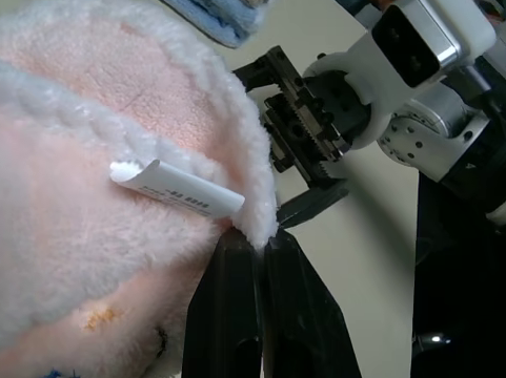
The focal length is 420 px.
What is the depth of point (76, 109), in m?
0.153
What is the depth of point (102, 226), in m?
0.157
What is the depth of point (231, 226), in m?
0.165
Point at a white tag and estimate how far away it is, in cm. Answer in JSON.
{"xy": [177, 186], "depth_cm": 15.5}
